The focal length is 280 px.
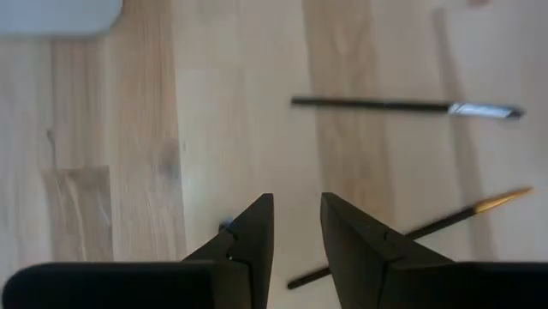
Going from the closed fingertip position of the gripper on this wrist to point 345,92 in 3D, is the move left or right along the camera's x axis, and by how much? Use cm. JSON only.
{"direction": "right", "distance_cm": 3.6}

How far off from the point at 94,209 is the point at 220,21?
0.468ft

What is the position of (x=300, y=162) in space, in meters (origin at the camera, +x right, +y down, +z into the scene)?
(0.016, 0.003, 0.176)

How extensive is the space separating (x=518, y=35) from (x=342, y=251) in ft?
0.722

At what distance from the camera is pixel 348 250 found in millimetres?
78

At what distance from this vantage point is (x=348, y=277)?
78 mm

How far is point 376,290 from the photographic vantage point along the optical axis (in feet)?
0.203

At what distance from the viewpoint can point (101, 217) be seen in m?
0.166

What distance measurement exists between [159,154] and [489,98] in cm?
22.2

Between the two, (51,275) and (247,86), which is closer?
(51,275)

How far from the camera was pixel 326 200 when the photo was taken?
0.098 metres

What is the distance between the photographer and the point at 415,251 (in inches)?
2.47

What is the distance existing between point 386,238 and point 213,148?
0.417 ft

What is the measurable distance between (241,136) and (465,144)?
0.148 m

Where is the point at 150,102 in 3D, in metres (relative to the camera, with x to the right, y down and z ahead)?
(-0.080, -0.034, 0.175)

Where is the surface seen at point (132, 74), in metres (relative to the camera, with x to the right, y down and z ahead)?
(-0.092, -0.053, 0.176)

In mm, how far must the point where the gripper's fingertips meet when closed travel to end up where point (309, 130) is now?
79

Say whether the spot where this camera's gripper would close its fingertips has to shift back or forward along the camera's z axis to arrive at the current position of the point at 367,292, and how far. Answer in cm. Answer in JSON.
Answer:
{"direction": "back", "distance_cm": 4.3}

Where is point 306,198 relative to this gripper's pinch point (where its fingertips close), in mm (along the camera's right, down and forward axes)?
(9, 7, 65)

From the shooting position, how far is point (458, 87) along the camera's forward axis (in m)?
0.187

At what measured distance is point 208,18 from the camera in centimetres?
18.3

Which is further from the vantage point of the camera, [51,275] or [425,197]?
[425,197]

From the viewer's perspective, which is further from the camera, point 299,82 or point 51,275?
point 299,82

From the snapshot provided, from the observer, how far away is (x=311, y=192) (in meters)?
0.175
